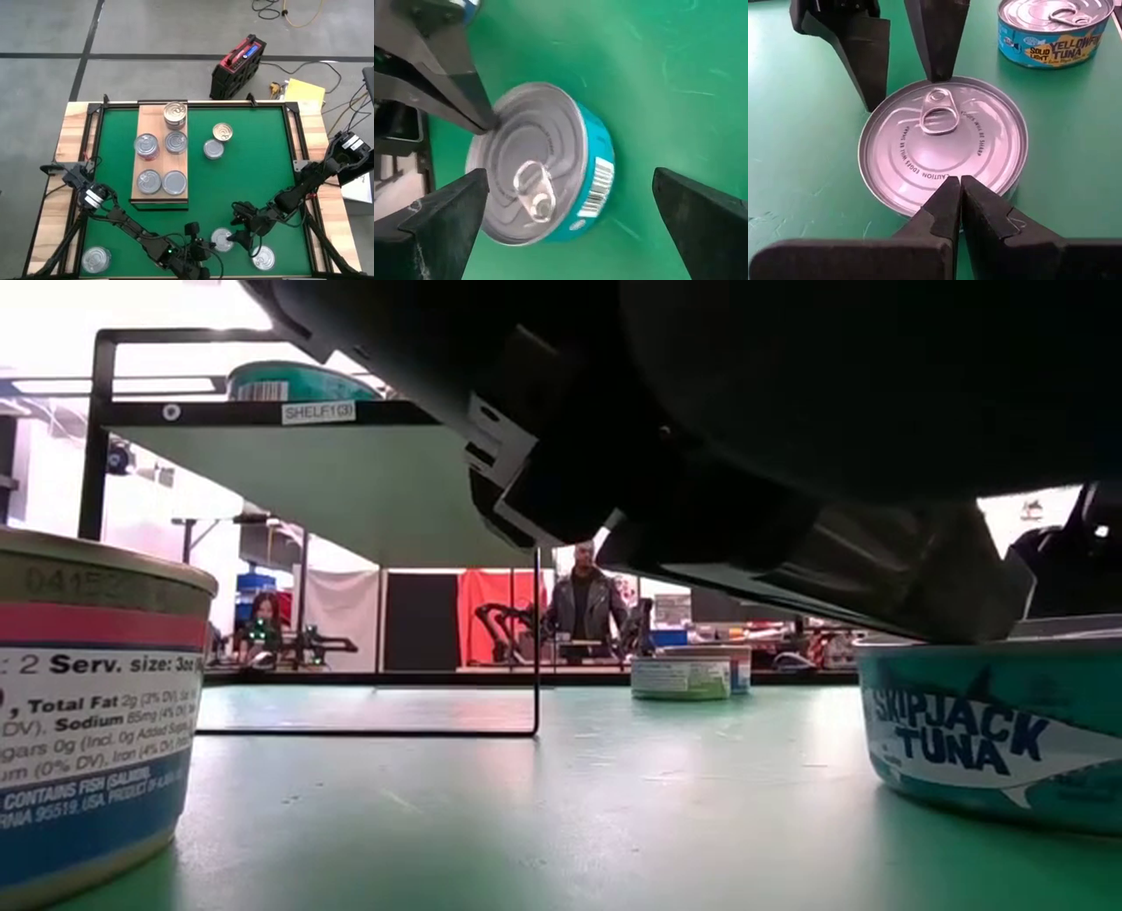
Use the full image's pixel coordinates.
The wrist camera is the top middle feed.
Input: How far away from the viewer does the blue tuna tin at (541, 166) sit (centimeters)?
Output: about 13.1 cm
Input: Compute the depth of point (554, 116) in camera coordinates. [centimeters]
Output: about 13.3 cm
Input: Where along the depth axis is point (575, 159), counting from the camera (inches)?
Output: about 4.8 in
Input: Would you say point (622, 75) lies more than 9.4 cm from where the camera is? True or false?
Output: true
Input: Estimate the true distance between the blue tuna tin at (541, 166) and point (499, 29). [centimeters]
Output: about 15.7 cm
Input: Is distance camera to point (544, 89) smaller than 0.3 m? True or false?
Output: true
